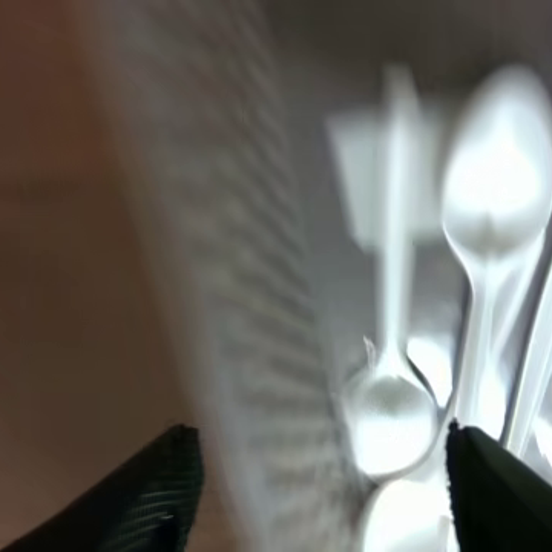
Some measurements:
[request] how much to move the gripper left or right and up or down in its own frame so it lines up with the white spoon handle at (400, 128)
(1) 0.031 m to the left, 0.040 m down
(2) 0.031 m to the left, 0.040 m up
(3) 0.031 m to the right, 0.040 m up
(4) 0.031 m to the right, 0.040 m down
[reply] (3)
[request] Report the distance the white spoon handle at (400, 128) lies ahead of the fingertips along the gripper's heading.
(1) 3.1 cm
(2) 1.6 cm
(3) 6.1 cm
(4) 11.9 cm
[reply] (4)
